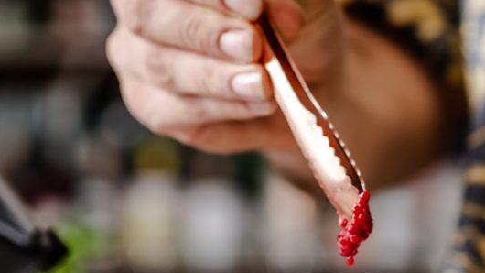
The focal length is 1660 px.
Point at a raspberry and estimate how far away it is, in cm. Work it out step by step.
Position in the image: (355, 229)
Edge pixels: (347, 264), (368, 191)
Apparent span = sqrt((368 - 347)^2 + (264 - 191)^2) = 76 px
Real span: about 2.8 cm
Depth = focal length * real span / apparent span = 1660 * 2.8 / 76 = 61.2 cm
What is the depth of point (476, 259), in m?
0.970
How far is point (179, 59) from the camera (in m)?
0.868
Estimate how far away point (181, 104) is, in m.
0.914
